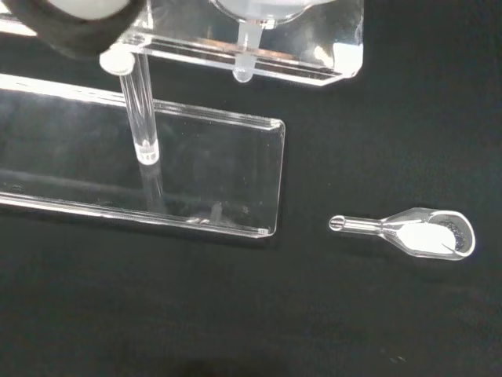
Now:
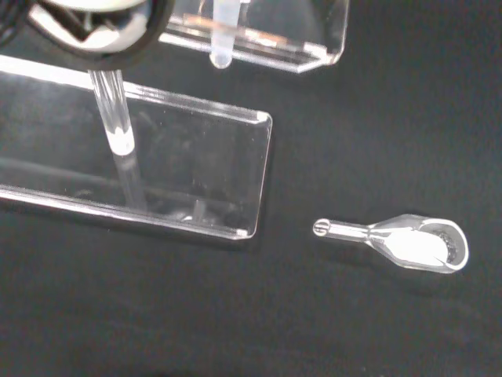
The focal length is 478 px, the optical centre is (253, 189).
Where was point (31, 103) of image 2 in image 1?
[62, 121]
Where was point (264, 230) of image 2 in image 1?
[283, 228]
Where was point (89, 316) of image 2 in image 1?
[127, 314]
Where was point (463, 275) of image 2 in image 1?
[471, 261]
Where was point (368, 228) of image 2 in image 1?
[380, 221]
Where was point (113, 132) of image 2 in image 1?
[140, 144]
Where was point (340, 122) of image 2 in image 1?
[347, 124]
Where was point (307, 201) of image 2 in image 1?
[321, 199]
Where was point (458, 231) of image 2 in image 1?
[465, 220]
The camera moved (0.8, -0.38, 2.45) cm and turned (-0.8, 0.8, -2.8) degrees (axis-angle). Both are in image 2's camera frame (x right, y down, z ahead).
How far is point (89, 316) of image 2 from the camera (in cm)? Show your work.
In image 1: (127, 314)
Lens distortion: small
Without the rotation = (127, 314) rotated by (0.8, -0.8, 2.8) degrees = (114, 301)
Shift in x = 114 − 89 = 25 px
Pixels from centre = 114 − 253 = -139 px
Depth = (focal length × move right − pixels from centre × move ahead) / shift = (478 × 0.8 − (-139) × 2.45) / 25 = (382.4 − (-340.55)) / 25 = 722.95 / 25 = 28.9 cm
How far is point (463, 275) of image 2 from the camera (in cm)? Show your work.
In image 1: (471, 261)
Lens distortion: small
Without the rotation = (471, 261) rotated by (0.8, -0.8, 2.8) degrees = (459, 264)
Shift in y = 264 − 275 = -11 px
Pixels from centre = 264 − 189 = 75 px
Depth = (focal length × move down − pixels from centre × move ahead) / shift = (478 × (-0.38) − 75 × 2.45) / (-11) = (-181.64 − 183.75) / (-11) = -365.39 / (-11) = 33.2 cm
